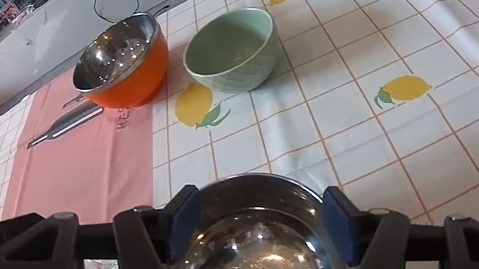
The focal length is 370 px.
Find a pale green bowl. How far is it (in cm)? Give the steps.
Location: (231, 52)
Opposite edges: (185, 66), (278, 40)
Size in the image = √((278 - 185)² + (66 - 40)²) = 97 px
True size ≈ 9.4 cm
Depth = focal length × true size / size in the image = 370 × 9.4 / 97 = 35.9 cm
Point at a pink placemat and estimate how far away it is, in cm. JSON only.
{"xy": [93, 173], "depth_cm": 38.1}
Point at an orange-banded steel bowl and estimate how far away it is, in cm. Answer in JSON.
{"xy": [134, 67], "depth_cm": 36.0}
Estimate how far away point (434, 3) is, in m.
0.336
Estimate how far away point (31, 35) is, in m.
1.495
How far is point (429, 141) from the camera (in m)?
0.253
